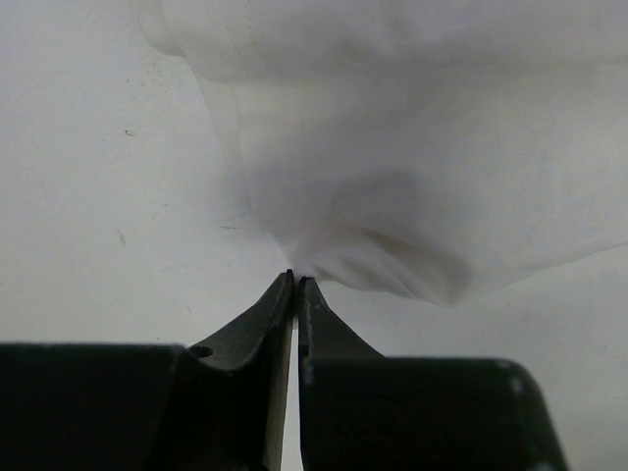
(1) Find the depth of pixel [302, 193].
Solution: about 17.0 centimeters
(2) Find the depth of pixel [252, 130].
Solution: about 15.8 centimeters
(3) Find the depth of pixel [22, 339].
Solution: about 22.0 centimeters
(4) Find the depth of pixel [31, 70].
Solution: about 14.7 centimeters
